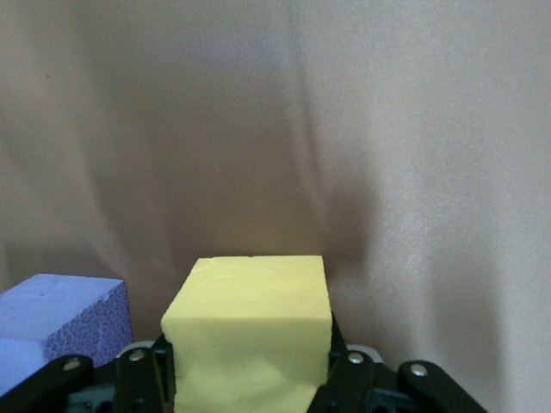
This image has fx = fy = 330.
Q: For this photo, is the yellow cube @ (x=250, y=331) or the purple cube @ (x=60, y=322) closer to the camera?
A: the yellow cube
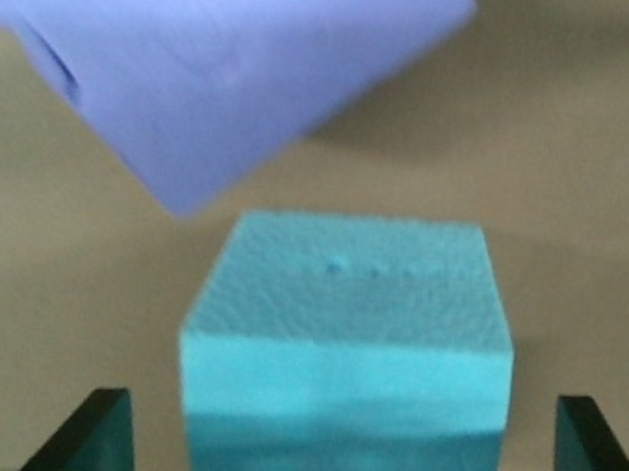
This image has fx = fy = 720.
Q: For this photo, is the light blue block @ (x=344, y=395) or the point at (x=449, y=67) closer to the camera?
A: the light blue block @ (x=344, y=395)
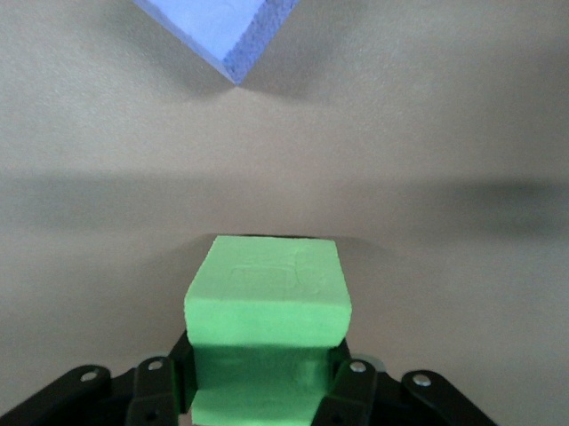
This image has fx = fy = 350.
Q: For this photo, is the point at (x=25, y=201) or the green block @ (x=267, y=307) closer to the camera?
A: the green block @ (x=267, y=307)
